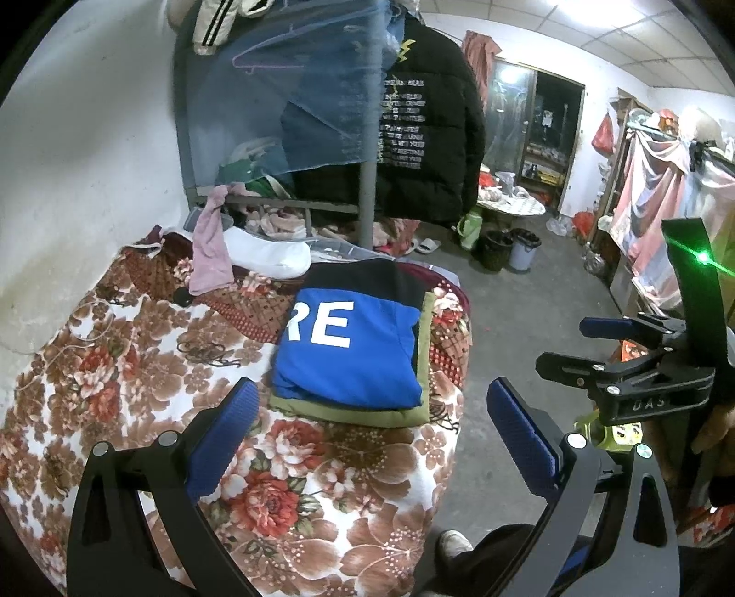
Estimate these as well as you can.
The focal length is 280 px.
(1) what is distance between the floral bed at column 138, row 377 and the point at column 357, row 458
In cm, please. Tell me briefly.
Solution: Estimated: 62.1 centimeters.
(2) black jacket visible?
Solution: Yes.
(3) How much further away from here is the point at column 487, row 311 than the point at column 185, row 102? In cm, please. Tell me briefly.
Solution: Roughly 94.1 centimeters.
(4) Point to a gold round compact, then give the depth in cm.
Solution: I can't find the gold round compact in this picture.
